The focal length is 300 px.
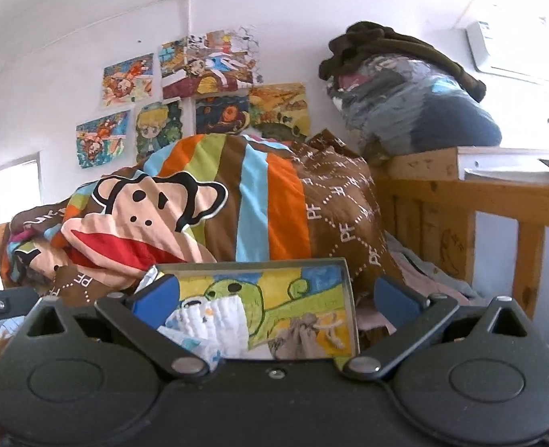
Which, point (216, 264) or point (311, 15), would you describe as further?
point (311, 15)

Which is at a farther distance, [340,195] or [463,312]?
[340,195]

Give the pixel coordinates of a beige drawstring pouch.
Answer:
[301,335]

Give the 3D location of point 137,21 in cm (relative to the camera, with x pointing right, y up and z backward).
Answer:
(-78.9, 114.4, -130.8)

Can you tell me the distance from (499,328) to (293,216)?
48.7 centimetres

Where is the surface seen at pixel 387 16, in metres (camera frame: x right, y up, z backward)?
(0.619, 1.121, -1.276)

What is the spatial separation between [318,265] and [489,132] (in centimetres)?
71.8

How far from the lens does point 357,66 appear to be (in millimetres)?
1044

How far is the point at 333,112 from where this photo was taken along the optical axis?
1.333 meters

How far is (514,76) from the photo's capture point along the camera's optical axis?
1.245 meters

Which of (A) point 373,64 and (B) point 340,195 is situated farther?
(A) point 373,64

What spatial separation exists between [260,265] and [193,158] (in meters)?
0.351

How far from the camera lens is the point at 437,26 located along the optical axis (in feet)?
4.174

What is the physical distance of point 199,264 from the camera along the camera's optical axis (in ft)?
1.770

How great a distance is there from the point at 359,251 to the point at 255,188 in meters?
0.242

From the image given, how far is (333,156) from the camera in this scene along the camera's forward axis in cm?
72.7

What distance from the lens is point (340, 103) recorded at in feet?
3.771

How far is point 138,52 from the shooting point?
52.41 inches
